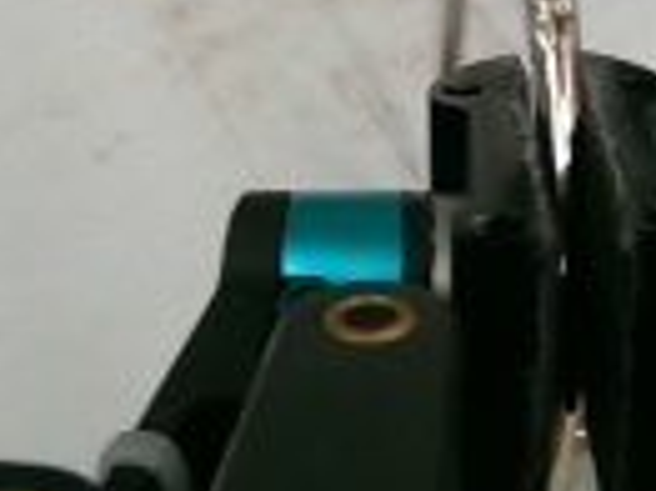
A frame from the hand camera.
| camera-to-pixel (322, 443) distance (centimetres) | 6 |
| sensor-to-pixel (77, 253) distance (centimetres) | 18 |
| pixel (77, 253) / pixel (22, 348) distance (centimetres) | 2 |
